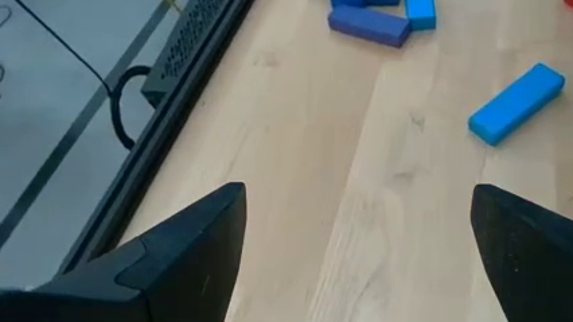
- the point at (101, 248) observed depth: 0.331 m.
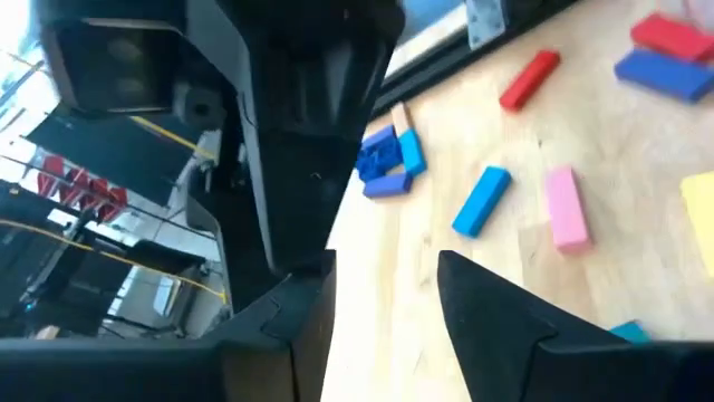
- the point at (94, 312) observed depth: 2.627 m.
